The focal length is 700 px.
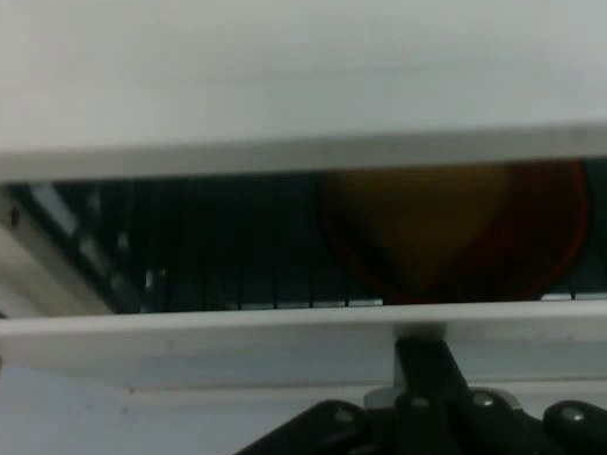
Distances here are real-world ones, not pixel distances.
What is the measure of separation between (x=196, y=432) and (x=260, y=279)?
0.108 meters

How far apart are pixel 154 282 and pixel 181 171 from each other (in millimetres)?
228

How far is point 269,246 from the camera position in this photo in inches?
18.62

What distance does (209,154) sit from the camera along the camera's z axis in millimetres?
195

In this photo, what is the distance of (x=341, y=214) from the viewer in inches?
16.24

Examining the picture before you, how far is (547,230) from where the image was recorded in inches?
15.75

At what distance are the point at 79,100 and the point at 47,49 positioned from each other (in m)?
0.022

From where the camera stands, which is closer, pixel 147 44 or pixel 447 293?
pixel 147 44

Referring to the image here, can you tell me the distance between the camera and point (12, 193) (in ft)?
0.811

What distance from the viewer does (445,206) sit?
424mm

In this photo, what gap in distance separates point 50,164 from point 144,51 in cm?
4.2

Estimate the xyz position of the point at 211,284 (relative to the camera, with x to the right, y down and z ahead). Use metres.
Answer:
(-0.060, 0.038, 0.462)

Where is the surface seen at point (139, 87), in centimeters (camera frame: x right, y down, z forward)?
(-4.6, -4.0, 20.1)

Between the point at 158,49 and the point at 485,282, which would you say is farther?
the point at 485,282

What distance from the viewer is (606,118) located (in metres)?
0.184

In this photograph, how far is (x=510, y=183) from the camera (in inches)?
16.67

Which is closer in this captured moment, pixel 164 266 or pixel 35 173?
pixel 35 173
